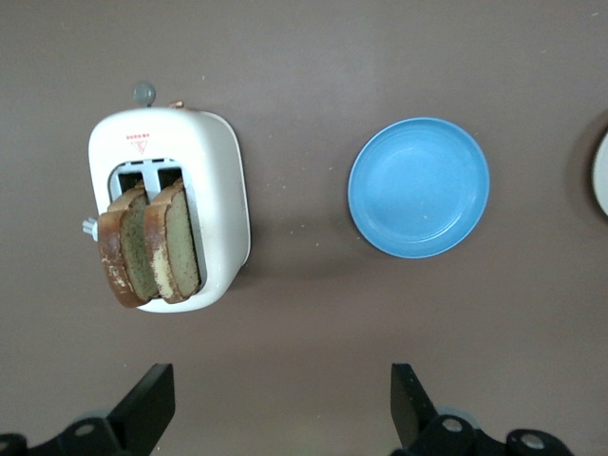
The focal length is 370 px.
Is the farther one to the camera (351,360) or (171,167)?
(351,360)

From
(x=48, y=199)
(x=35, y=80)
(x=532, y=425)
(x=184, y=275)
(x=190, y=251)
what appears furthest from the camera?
(x=532, y=425)

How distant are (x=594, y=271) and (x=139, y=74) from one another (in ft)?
2.415

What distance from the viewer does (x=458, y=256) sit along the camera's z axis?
56.4 centimetres

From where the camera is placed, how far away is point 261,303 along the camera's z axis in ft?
1.914

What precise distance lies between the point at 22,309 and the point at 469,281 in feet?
2.344

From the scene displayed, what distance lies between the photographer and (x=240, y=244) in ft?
1.583

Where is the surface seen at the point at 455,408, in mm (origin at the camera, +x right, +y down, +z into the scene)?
(255, 304, 626)

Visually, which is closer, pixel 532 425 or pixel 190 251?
pixel 190 251

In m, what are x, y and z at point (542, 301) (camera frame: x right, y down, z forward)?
(0.375, 0.111, 0.580)

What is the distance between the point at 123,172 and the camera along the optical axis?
37.9cm

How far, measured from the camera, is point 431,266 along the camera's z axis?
0.568 m

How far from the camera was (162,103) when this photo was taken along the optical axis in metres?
0.513

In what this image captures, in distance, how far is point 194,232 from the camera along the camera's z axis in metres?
0.391

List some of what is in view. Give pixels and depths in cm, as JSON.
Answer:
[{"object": "blue plate", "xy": [418, 186], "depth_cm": 53.3}, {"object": "white toaster", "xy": [214, 190], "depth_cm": 38.9}]

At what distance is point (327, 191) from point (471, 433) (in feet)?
1.496

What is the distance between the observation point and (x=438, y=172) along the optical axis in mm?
527

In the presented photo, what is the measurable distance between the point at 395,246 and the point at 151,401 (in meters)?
0.458
